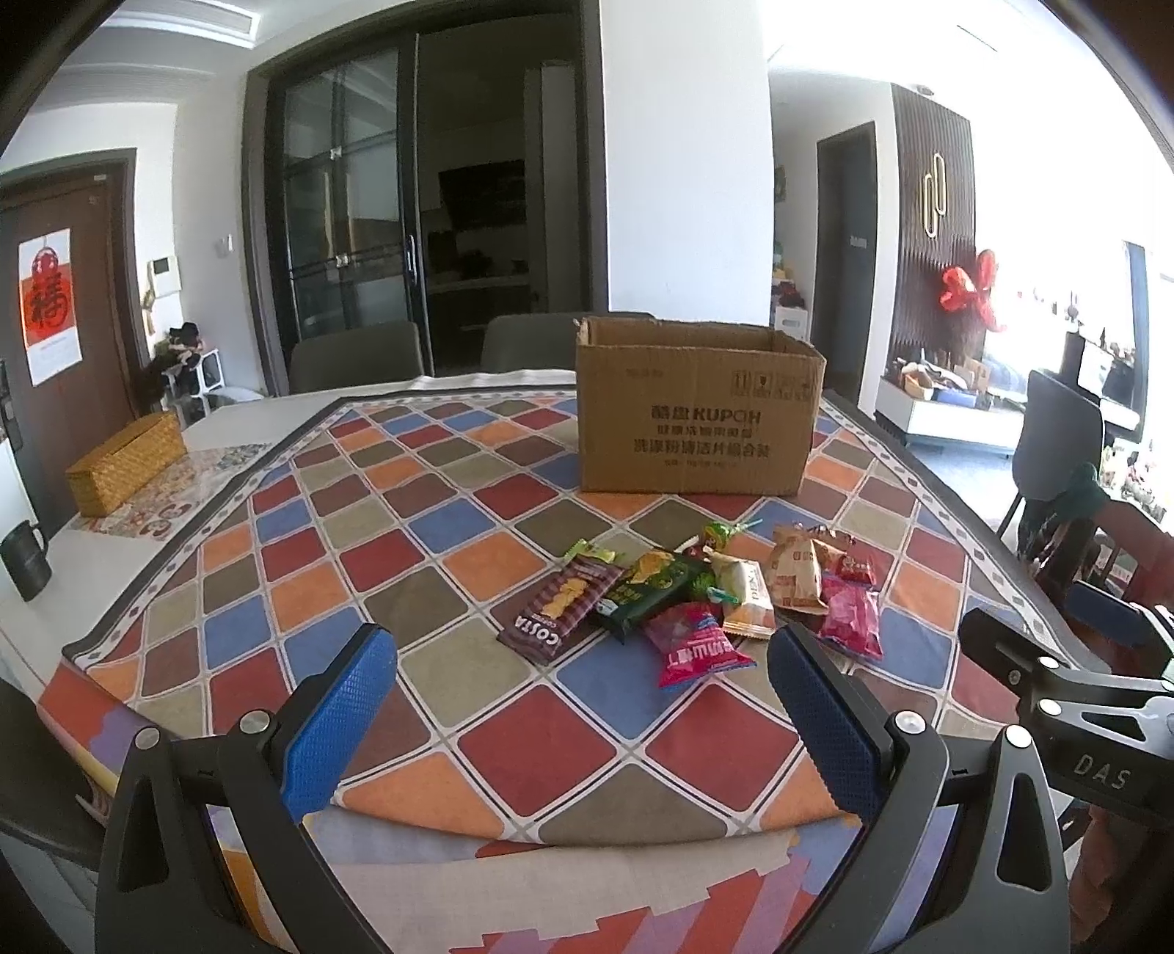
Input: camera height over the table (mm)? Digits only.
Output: 229
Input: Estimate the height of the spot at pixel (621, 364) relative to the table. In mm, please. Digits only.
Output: 135
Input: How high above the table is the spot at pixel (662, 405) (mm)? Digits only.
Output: 97
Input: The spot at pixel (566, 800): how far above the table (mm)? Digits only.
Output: 0
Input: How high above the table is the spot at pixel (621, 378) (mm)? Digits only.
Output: 122
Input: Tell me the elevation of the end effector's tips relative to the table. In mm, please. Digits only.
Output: 132
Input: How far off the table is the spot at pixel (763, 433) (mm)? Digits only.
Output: 73
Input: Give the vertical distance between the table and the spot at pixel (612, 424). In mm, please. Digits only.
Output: 78
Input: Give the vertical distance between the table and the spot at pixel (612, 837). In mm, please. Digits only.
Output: 0
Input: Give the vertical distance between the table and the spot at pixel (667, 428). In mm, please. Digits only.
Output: 74
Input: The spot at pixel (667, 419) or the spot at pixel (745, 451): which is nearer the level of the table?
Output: spot at pixel (745, 451)
